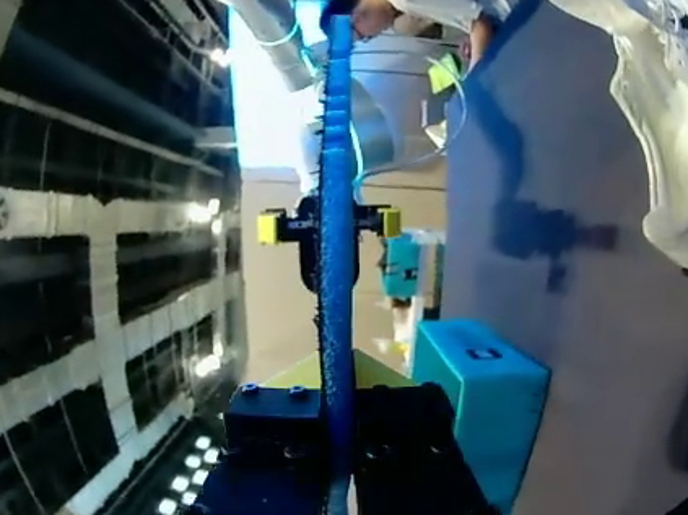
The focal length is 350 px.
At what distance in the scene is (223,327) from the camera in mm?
6702

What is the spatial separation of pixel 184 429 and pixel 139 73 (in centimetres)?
613.2

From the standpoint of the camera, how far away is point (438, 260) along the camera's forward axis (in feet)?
6.21

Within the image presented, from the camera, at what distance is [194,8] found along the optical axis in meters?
4.37

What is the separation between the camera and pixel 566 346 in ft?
1.26

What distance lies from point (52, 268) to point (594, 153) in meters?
4.46

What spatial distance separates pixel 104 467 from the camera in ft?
10.96

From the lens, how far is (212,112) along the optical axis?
5801 mm

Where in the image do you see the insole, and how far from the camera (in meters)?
(339, 294), 0.079 meters

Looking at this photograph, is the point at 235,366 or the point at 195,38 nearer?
the point at 195,38

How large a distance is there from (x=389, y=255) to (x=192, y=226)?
4953mm

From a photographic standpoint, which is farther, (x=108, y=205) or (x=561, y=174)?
(x=108, y=205)

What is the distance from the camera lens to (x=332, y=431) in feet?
0.26

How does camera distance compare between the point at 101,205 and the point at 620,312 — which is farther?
the point at 101,205

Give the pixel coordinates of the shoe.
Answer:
(687, 114)

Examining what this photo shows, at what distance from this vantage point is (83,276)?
134.16 inches

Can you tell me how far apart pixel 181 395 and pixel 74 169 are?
431.7cm

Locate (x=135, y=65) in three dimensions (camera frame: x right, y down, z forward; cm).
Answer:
(-299.2, -263.3, 366.3)

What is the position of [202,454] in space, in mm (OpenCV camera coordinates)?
(-2499, 3614, 5096)
